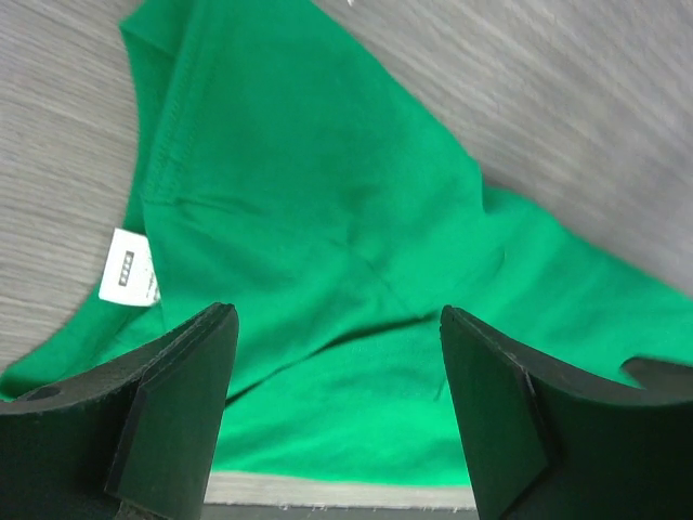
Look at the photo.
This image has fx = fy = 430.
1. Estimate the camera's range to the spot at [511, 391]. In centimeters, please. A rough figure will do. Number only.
9
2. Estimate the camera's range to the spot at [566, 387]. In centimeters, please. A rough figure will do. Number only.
7
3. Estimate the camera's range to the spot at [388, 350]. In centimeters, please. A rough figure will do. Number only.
22
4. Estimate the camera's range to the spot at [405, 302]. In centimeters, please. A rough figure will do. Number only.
21
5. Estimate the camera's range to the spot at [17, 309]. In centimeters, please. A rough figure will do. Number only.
18
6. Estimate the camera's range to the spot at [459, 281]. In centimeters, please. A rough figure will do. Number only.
21
